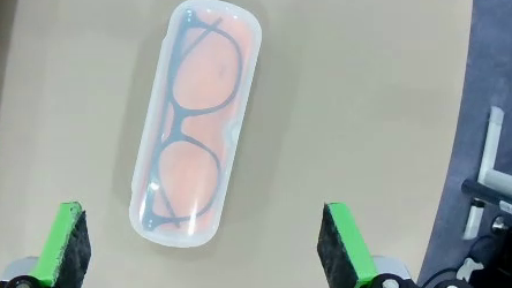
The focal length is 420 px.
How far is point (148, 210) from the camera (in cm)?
27.9
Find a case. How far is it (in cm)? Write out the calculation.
Pixel: (194, 120)
Endpoints: (166, 245), (220, 1)
Apparent size = sqrt((220 - 166)**2 + (245 - 1)**2) = 250 px
Physical size ~ 17.3 cm
Distance = focal length * physical size / apparent size = 420 * 17.3 / 250 = 29.1 cm
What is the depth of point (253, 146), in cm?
29.1
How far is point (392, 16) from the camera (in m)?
0.301
